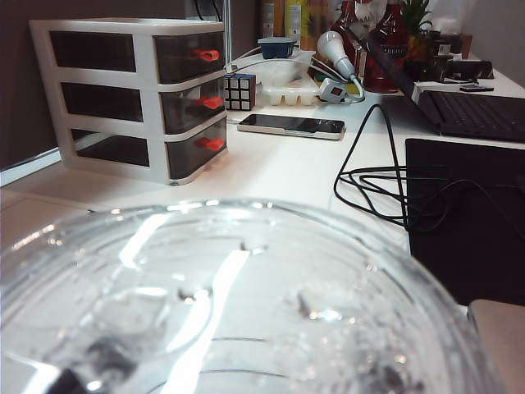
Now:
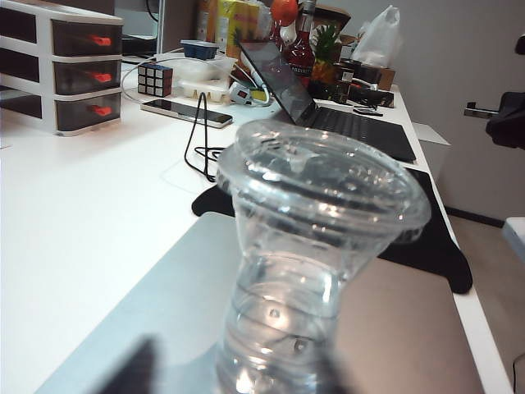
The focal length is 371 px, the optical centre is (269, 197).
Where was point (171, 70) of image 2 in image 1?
[254, 77]
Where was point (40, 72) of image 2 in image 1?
[143, 109]
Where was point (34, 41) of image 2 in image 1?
[133, 69]
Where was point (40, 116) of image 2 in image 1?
[147, 164]
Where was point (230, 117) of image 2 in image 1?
[343, 123]
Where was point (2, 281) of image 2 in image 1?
out of view
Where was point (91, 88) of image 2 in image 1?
[200, 118]
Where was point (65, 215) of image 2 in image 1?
[254, 329]
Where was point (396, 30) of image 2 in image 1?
out of view
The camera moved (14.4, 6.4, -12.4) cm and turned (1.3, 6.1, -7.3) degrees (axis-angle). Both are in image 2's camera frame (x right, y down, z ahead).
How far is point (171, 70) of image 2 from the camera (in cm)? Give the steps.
Same point in image 1: (254, 77)
Lens distortion: small
Without the rotation = (254, 77) rotated by (-1.3, -6.1, 7.3) degrees = (229, 82)
Disparity in x = 229 − 171 = 58 px
Pixels from centre = 229 − 269 = -40 px
Depth = (focal length × move right − pixels from centre × move ahead) / disparity = (371 × 14.4 − (-40) × (-12.4)) / 58 = (5342.4 − 496) / 58 = 4846.4 / 58 = 83.6 cm
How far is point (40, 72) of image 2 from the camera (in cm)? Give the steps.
Same point in image 1: (143, 109)
Lens distortion: small
Without the rotation = (143, 109) rotated by (-1.3, -6.1, 7.3) degrees = (110, 96)
Disparity in x = 110 − 40 = 70 px
Pixels from centre = 110 − 269 = -159 px
Depth = (focal length × move right − pixels from centre × move ahead) / disparity = (371 × 14.4 − (-159) × (-12.4)) / 70 = (5342.4 − 1971.6) / 70 = 3370.8 / 70 = 48.2 cm
